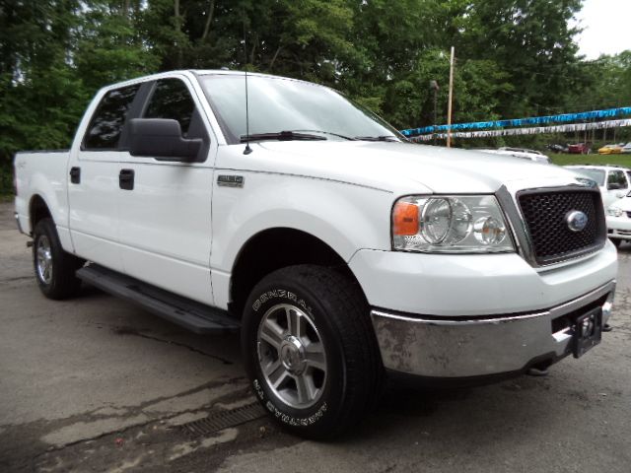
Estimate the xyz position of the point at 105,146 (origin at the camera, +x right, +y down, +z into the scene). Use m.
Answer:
(-1.65, -0.71, 4.30)

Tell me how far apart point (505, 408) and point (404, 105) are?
35188mm

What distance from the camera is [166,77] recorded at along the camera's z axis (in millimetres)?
3836

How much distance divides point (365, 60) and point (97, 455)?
32618 mm

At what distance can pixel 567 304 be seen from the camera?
242 cm

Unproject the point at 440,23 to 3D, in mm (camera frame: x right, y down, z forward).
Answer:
(10350, -17714, 45406)

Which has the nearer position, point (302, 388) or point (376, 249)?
point (376, 249)

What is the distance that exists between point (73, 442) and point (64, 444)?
0.13 ft

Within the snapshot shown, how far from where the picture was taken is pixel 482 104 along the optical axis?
39031 millimetres

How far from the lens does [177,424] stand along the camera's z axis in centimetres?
286

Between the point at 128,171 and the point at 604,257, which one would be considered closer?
the point at 604,257

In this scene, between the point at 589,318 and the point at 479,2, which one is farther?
the point at 479,2

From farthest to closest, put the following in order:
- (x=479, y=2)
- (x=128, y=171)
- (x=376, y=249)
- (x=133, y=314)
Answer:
(x=479, y=2) → (x=133, y=314) → (x=128, y=171) → (x=376, y=249)

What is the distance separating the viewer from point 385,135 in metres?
3.85

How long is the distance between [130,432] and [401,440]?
53.6 inches

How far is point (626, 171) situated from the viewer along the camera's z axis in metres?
13.6

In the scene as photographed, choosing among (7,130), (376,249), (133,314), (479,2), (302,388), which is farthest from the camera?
(479,2)

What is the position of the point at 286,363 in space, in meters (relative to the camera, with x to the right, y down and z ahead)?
(-0.15, 0.63, 2.73)

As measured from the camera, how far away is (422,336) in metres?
2.18

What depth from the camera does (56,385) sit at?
3.34 meters

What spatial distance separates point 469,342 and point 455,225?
18.7 inches

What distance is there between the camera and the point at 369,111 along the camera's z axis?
433 centimetres

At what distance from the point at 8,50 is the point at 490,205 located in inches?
681
